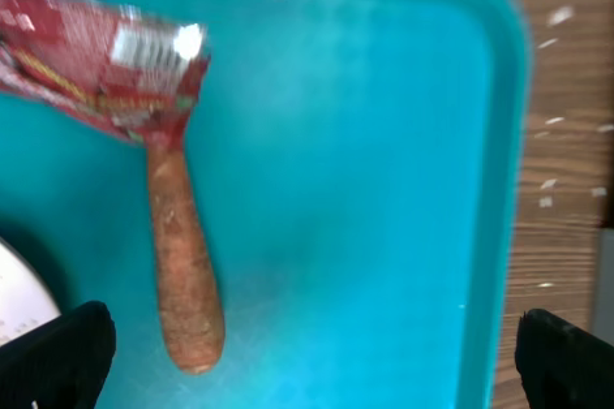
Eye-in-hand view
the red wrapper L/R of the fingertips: left
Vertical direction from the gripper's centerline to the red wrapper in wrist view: up
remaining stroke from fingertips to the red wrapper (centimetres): 11.2
